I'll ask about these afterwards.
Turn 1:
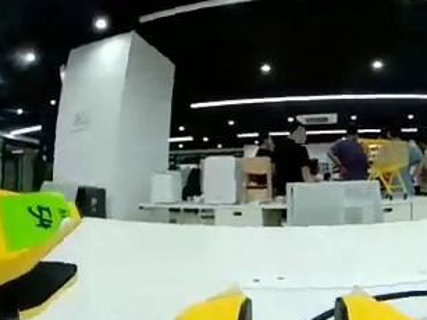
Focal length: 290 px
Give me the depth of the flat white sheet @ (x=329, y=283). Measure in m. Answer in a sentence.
The flat white sheet @ (x=329, y=283) lies at roughly 0.35 m from the camera.

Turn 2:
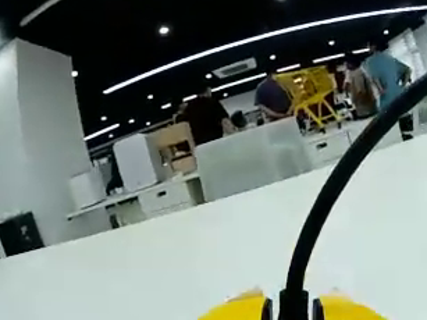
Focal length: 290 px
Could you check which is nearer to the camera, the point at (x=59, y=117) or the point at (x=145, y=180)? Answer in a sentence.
Looking at the point at (x=59, y=117) and the point at (x=145, y=180), what sits nearer the lens is the point at (x=145, y=180).

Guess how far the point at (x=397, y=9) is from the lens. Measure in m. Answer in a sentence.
The distance from the camera to the point at (x=397, y=9) is 4.16 m.

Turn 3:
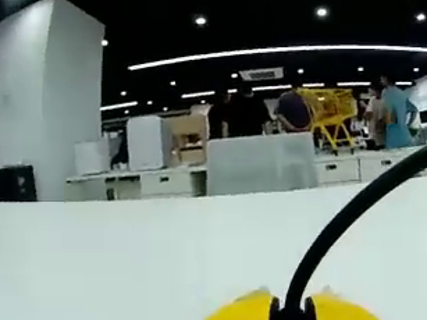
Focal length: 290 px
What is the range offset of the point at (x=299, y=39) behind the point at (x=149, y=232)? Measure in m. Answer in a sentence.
Along the optical axis, the point at (x=299, y=39) is offset behind the point at (x=149, y=232) by 4.07 m.

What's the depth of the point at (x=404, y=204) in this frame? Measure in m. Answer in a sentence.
The distance from the camera to the point at (x=404, y=204) comes out to 0.43 m.

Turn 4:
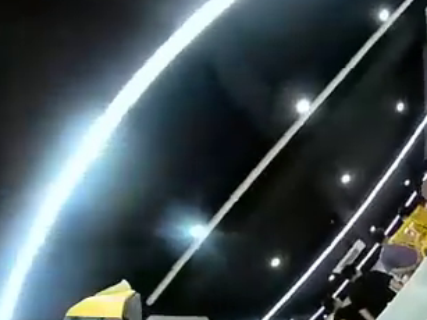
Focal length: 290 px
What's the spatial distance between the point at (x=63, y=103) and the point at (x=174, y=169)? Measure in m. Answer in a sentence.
A string stretched from the point at (x=63, y=103) to the point at (x=174, y=169) would measure 1.23 m.

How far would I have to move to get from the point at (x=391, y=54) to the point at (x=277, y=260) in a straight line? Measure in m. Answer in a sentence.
In the real scene, the point at (x=391, y=54) and the point at (x=277, y=260) are separated by 3.56 m, point to point.

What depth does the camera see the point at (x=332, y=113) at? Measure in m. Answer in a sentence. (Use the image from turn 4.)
The point at (x=332, y=113) lies at roughly 3.42 m from the camera.

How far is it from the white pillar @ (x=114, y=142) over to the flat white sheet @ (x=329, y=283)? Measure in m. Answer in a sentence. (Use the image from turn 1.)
The actual distance between the white pillar @ (x=114, y=142) and the flat white sheet @ (x=329, y=283) is close to 2.67 m.

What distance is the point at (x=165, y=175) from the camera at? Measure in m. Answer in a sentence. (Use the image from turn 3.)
Seen from the camera, the point at (x=165, y=175) lies at a depth of 2.14 m.

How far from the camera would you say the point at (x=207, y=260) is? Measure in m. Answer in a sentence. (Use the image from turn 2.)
Looking through the camera, the point at (x=207, y=260) is about 0.35 m away.

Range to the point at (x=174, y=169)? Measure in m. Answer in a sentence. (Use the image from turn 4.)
The depth at the point at (x=174, y=169) is 2.80 m.

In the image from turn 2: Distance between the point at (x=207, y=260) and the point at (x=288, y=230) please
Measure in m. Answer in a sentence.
The point at (x=207, y=260) and the point at (x=288, y=230) sit about 0.11 m from each other.

